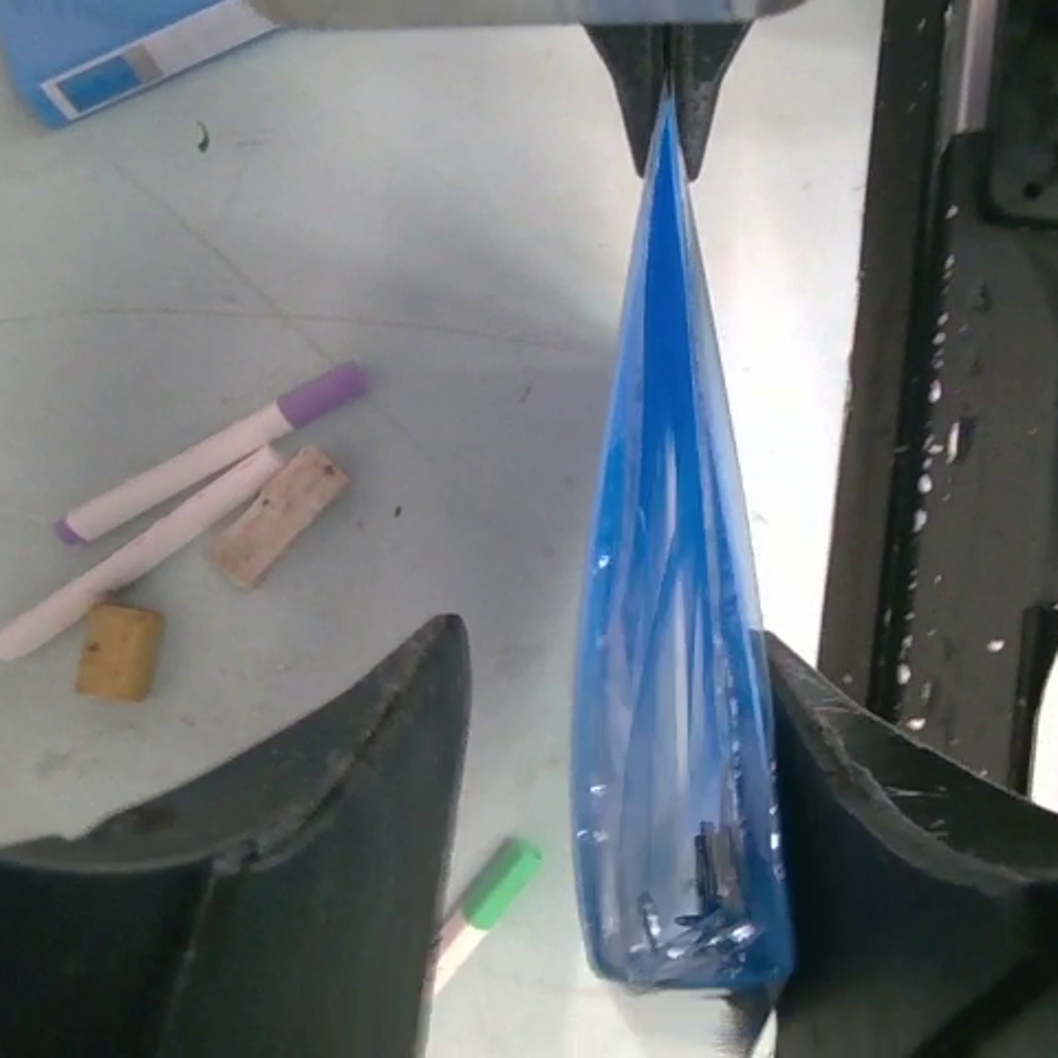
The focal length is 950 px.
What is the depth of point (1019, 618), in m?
0.33
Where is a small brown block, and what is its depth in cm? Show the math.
Pixel: (117, 662)
Opposite edges: (111, 700), (129, 607)
Size in the image = √((129 - 111)² + (700 - 607)²) = 95 px
Real size ≈ 3.3 cm
Distance = focal length · real size / size in the image = 950 · 3.3 / 95 = 33.0 cm
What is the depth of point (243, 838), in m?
0.07
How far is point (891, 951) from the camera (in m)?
0.07
